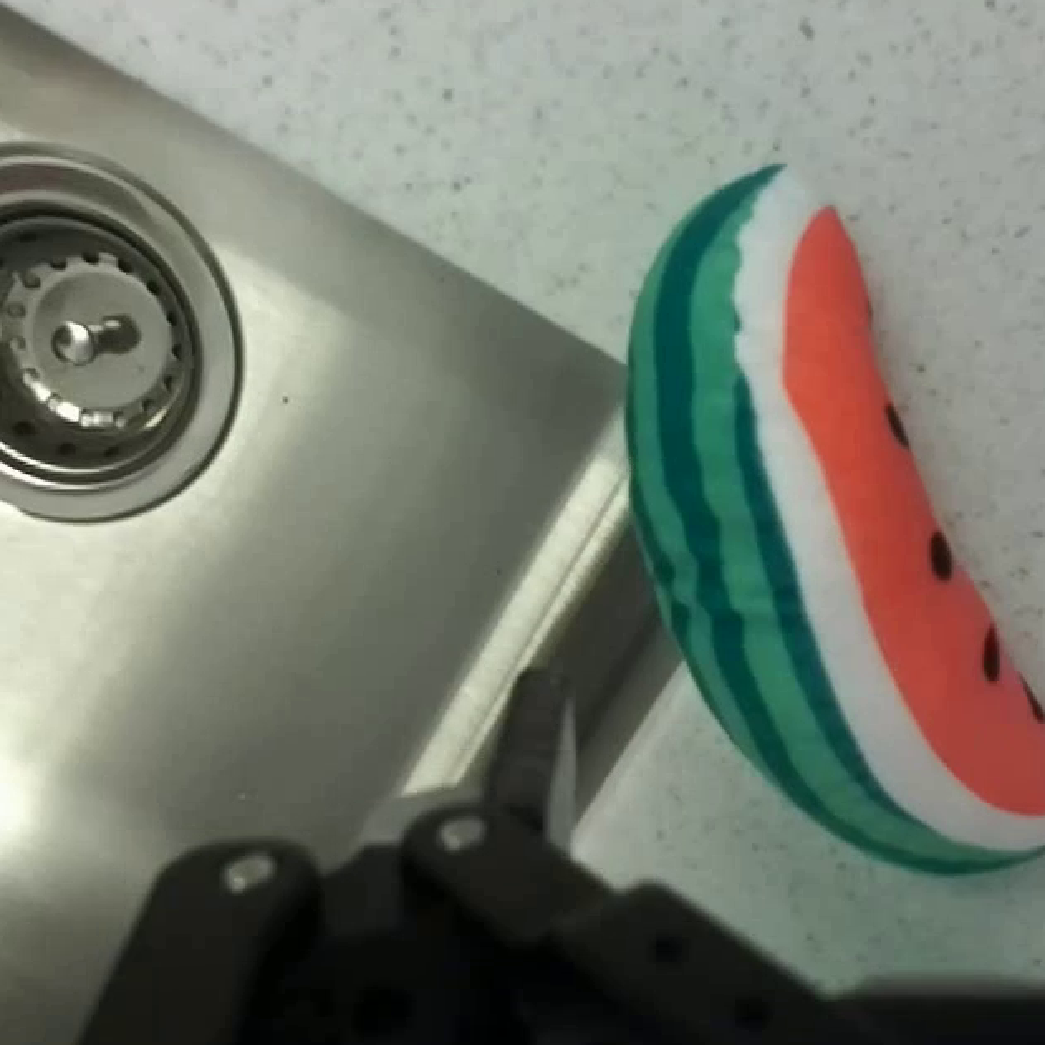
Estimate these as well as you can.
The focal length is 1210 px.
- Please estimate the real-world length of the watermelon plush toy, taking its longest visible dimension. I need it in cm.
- 11.9 cm.
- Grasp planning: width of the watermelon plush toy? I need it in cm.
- 4.8 cm.
